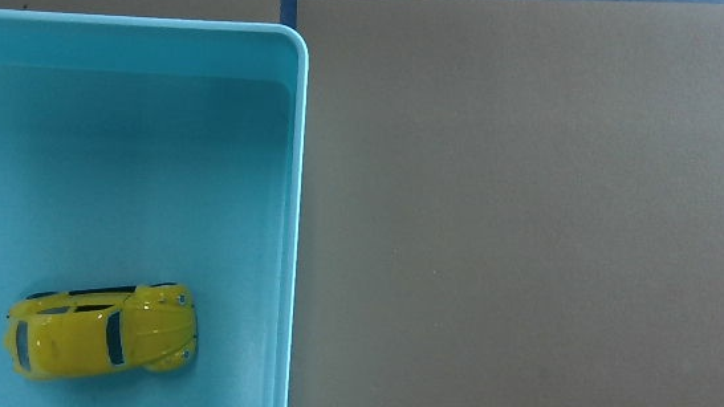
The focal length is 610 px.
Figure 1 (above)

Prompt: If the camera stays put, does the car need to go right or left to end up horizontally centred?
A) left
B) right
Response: B)

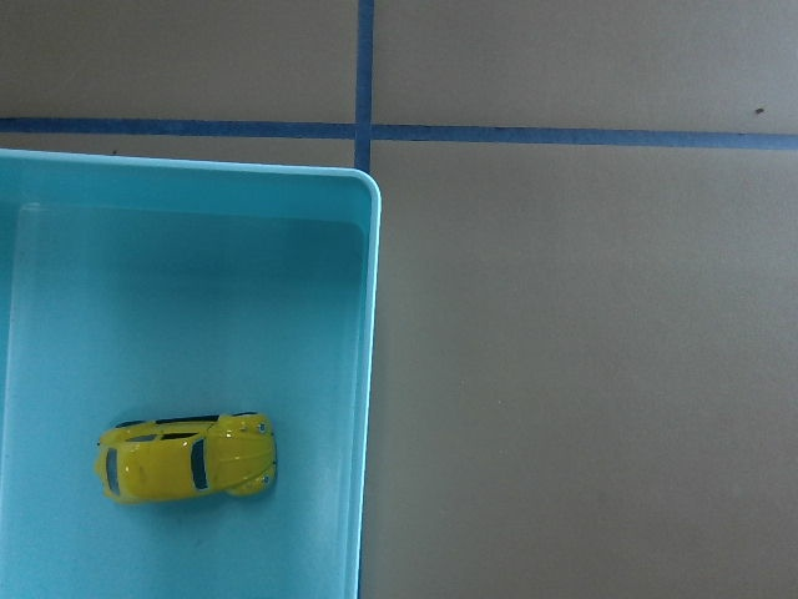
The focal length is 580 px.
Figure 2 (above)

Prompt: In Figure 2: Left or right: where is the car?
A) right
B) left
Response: B)

